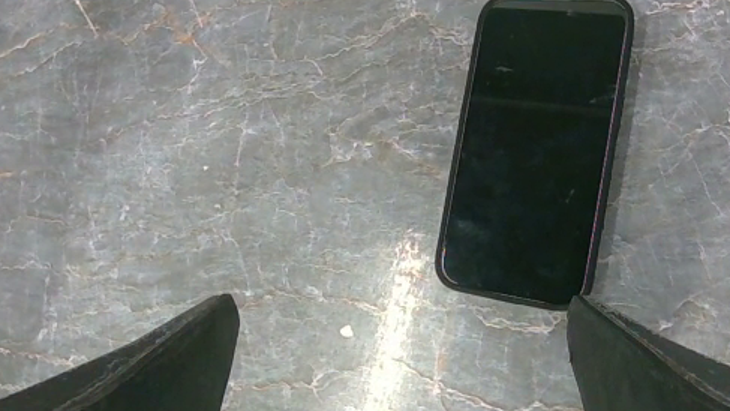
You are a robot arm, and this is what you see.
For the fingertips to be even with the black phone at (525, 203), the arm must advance 10.8 cm.
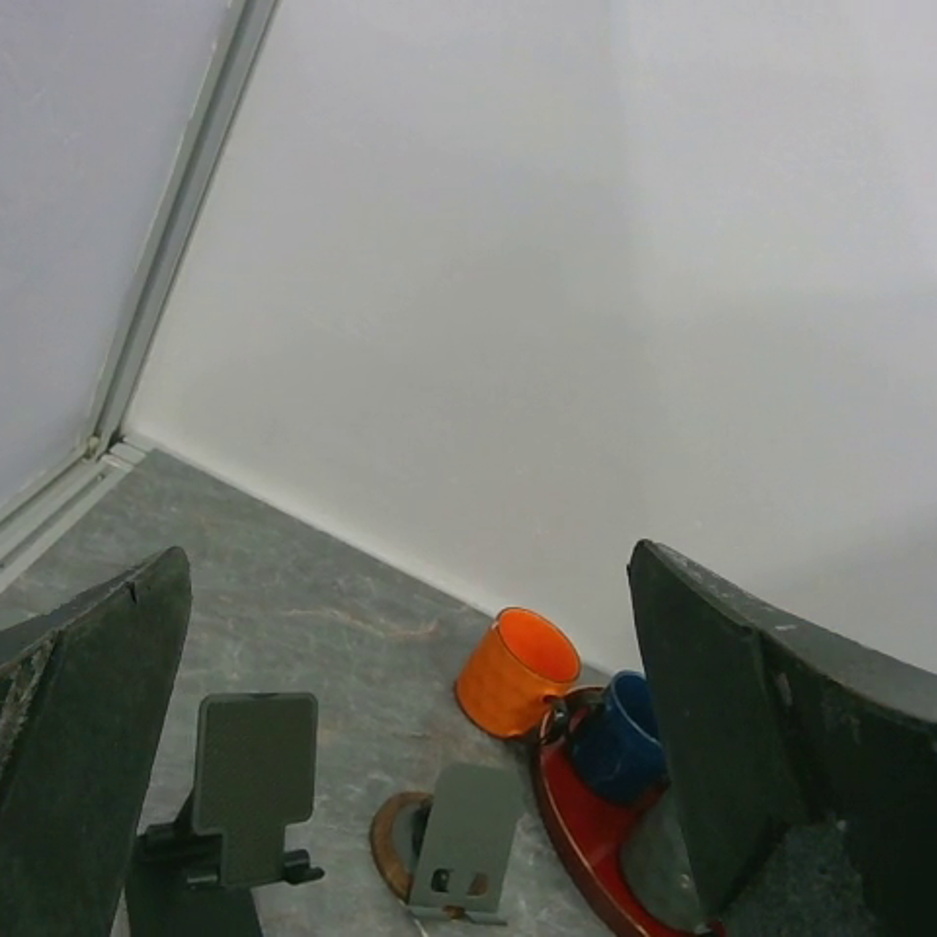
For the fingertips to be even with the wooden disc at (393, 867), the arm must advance 4.1 cm.
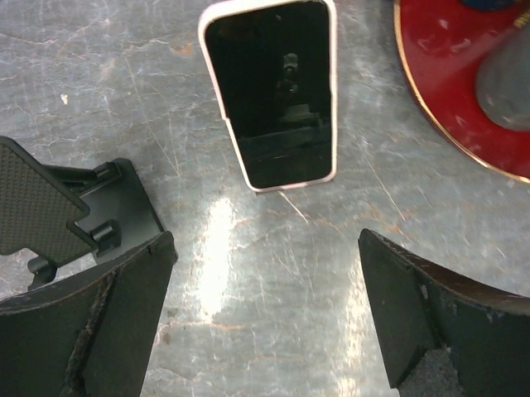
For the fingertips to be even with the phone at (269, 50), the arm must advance 10.2 cm.
